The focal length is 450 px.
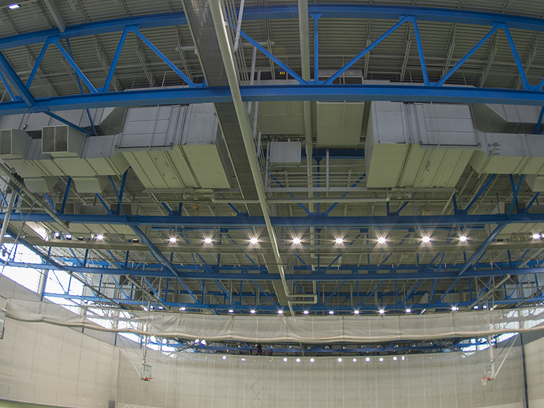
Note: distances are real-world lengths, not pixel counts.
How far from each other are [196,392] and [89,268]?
29314mm

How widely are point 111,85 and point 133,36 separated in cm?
297

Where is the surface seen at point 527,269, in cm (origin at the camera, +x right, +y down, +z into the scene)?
(1602, 411, 2710)

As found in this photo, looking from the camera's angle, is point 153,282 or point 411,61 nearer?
point 411,61

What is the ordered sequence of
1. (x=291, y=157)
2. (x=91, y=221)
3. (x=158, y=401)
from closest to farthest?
(x=291, y=157) → (x=91, y=221) → (x=158, y=401)

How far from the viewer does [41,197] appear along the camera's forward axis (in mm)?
23447

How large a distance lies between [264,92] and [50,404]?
3740 centimetres

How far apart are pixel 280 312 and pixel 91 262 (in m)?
15.7

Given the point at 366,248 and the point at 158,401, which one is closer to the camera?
the point at 366,248

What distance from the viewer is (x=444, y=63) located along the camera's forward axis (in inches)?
688

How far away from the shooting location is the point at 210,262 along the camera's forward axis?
3500 cm

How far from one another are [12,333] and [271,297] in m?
19.5

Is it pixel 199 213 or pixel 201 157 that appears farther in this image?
pixel 199 213

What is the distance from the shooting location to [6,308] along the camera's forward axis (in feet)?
84.7

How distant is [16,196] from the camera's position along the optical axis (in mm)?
22932

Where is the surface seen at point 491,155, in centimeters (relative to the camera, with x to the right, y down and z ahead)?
(800, -174, 1577)

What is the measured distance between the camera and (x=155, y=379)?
53.9 metres

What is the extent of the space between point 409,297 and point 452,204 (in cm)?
1786

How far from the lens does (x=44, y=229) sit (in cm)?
2705

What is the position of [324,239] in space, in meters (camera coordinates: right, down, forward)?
(3.64, 2.40, 30.40)

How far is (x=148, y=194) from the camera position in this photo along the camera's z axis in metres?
24.4

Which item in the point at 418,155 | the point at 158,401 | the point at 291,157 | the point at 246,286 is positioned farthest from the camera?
the point at 158,401

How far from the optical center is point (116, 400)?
52326 mm
